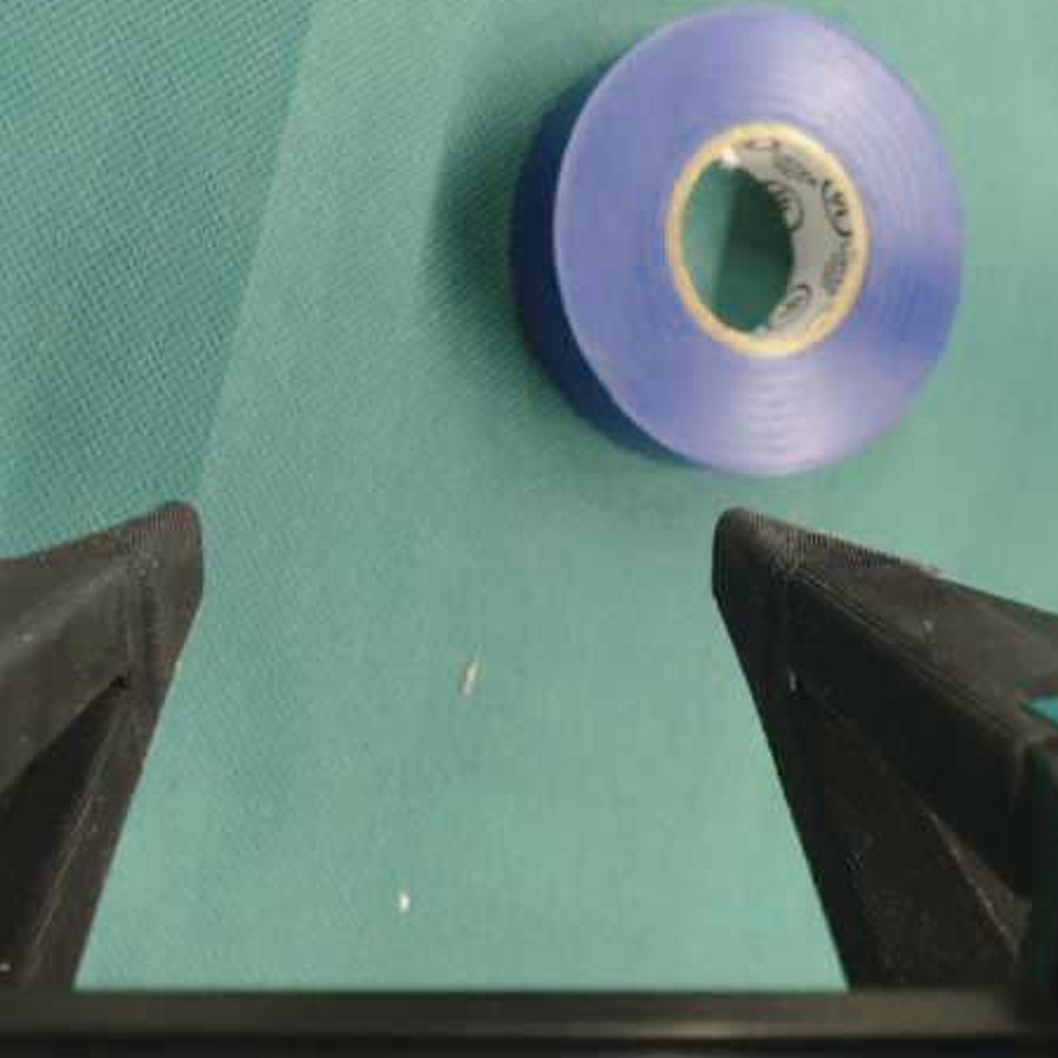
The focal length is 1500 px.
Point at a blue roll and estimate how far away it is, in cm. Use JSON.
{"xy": [759, 90], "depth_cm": 23.5}
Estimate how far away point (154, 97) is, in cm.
22.2
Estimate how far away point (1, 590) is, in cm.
12.8
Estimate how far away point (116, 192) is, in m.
0.22
